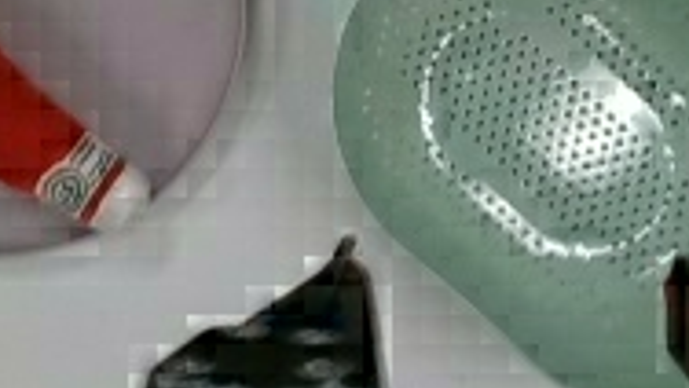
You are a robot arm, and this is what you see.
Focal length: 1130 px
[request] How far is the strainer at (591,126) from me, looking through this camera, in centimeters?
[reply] approx. 55.2 centimeters
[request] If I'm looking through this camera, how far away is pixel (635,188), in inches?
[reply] approx. 21.9 inches
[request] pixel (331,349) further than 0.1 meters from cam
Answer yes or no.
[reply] yes
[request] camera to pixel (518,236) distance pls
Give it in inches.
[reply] approx. 22.0 inches
